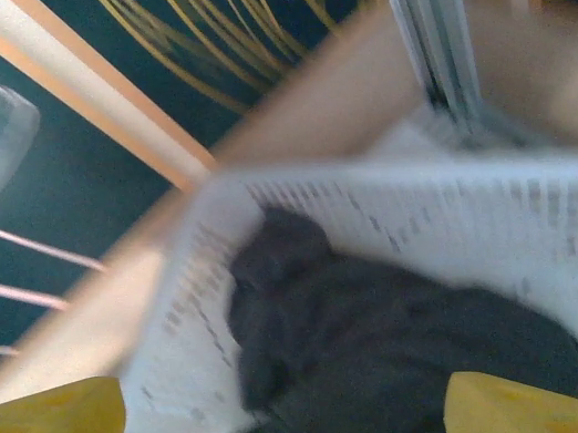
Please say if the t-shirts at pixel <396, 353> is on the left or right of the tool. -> right
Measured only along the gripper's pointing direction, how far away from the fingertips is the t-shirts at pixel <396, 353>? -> 16.3 centimeters
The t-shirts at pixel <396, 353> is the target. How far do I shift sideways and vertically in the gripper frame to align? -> 8.1 centimeters right, 13.2 centimeters down
